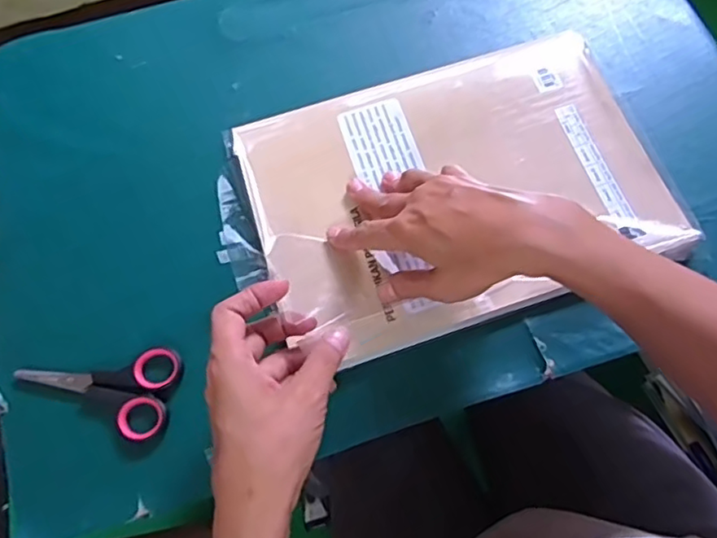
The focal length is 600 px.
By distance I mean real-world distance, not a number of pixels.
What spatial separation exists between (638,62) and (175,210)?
39.9 cm

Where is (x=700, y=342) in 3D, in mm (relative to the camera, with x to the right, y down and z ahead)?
(181, 39, 307)

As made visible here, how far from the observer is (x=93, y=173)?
479mm

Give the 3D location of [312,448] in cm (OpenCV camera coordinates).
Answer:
(-2.3, 9.1, 31.2)

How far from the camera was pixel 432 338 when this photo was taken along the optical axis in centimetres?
40.6

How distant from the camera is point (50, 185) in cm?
47.2

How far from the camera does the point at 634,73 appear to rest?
475mm

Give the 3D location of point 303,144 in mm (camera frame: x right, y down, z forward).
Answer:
(-43, -98, 468)

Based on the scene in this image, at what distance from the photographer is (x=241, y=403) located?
31.2 cm

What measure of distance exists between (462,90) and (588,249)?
0.217 meters

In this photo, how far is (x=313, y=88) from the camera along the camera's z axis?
1.647 ft

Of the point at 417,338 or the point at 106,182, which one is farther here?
the point at 106,182

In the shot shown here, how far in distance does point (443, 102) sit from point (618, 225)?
0.549 feet

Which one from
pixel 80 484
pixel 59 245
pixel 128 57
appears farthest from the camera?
pixel 128 57

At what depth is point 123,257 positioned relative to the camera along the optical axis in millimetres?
461

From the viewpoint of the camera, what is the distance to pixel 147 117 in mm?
500

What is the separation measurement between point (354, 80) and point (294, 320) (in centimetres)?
23.9

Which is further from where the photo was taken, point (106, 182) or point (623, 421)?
point (623, 421)

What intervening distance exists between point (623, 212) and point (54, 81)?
47.3 centimetres

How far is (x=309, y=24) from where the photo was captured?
524mm

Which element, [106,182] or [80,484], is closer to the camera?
[80,484]

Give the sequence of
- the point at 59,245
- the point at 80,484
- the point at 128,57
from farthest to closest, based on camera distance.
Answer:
the point at 128,57
the point at 59,245
the point at 80,484

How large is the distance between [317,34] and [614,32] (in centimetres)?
25.9
